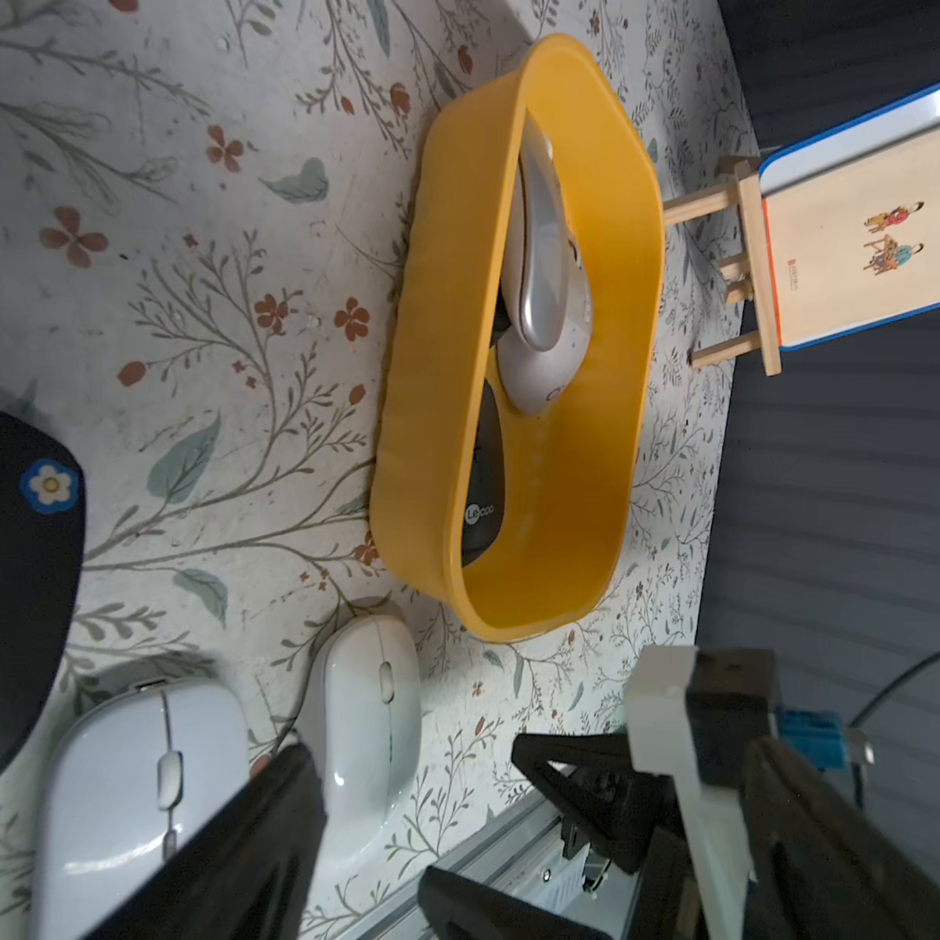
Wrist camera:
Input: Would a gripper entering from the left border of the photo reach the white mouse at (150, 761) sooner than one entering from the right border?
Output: yes
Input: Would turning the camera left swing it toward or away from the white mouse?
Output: toward
